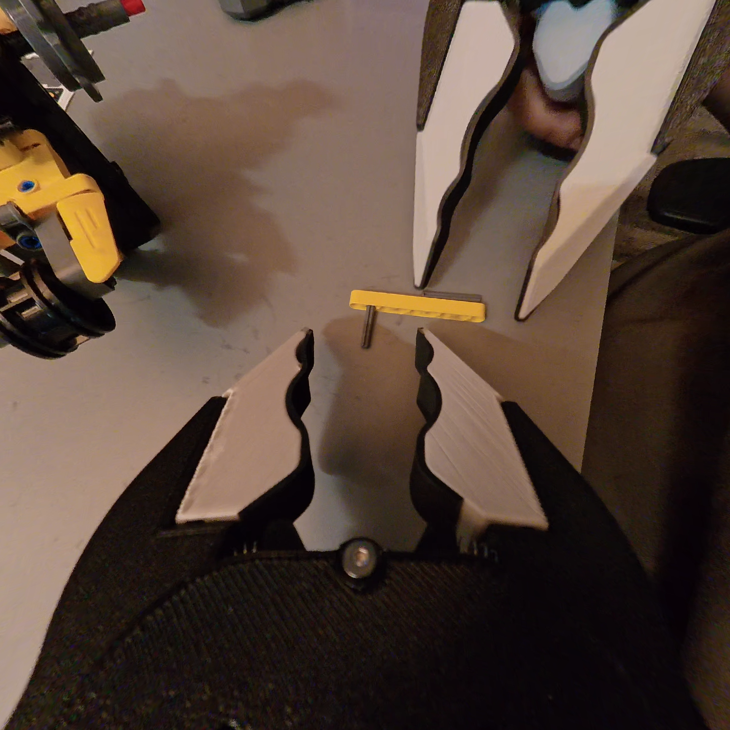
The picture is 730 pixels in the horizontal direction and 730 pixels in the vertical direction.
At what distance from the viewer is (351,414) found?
0.153m

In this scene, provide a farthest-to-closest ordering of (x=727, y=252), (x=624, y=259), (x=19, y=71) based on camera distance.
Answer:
1. (x=624, y=259)
2. (x=727, y=252)
3. (x=19, y=71)

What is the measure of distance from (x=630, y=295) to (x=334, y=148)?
8.15 inches

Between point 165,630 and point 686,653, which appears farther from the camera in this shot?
point 686,653

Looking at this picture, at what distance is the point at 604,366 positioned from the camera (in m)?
0.164

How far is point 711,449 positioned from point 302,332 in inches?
6.97

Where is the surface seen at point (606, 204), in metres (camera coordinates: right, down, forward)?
(0.086, -0.057, 0.108)

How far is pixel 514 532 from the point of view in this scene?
6.0 centimetres

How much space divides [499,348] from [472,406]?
0.081m

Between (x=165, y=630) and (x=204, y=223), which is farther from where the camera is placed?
(x=204, y=223)

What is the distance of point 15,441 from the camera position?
156 mm

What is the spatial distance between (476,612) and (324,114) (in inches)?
10.75

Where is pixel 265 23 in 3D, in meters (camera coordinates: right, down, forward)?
(-0.079, -0.271, 0.244)

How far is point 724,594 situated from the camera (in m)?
0.109

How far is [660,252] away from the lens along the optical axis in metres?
0.210

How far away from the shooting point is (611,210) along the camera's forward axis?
4.36 inches

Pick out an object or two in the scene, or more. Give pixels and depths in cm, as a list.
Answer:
- short dark pin [368,327]: 16.1 cm
- yellow-and-black toy vehicle [59,221]: 10.6 cm
- grey table [205,354]: 16.6 cm
- little yellow beam [417,307]: 16.0 cm

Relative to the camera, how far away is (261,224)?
0.189 metres
